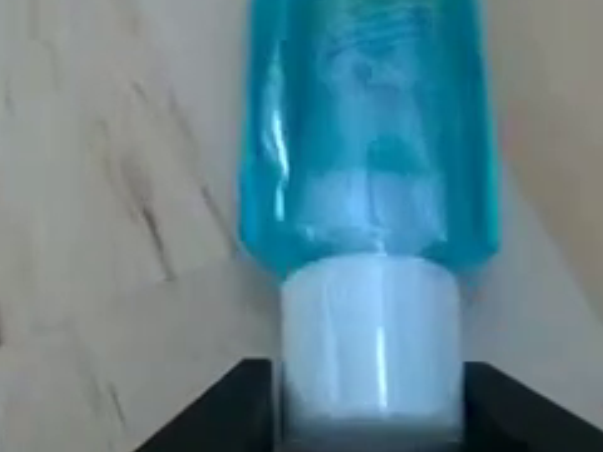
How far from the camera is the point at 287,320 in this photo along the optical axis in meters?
0.097

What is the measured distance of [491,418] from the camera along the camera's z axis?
88 mm

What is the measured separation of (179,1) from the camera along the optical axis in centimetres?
14.4

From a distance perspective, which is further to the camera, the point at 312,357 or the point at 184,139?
the point at 184,139

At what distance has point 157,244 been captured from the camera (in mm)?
123

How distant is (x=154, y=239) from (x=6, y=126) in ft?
0.108

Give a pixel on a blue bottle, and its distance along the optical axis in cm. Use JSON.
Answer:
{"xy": [368, 79], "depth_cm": 10.6}

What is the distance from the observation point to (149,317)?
4.62 inches

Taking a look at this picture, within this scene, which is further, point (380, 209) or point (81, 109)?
point (81, 109)

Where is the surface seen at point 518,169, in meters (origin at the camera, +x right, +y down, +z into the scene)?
(0.034, -0.009, 0.128)

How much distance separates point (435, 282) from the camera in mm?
98

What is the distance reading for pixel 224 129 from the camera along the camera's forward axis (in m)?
0.132

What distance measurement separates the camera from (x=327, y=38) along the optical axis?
0.358 feet

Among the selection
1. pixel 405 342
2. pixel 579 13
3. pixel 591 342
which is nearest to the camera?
pixel 405 342

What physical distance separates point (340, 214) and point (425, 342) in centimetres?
1.8

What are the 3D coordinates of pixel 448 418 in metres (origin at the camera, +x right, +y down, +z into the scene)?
(0.017, 0.022, 0.092)

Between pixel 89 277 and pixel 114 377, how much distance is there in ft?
0.053
